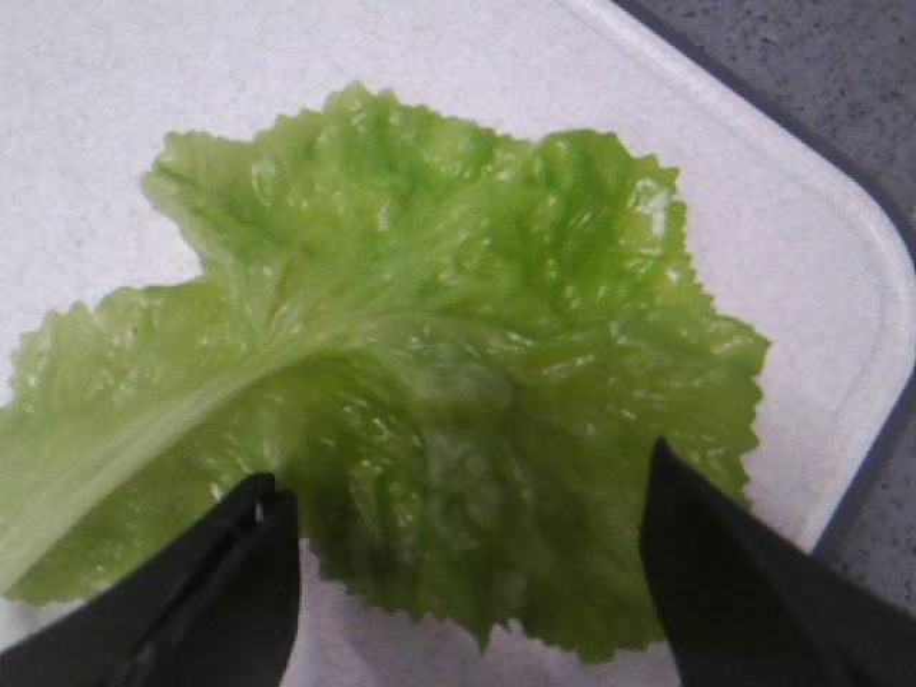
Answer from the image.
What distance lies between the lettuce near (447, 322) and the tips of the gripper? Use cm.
3.9cm.

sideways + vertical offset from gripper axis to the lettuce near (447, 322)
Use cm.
Left by 0.4cm and up by 2.4cm.

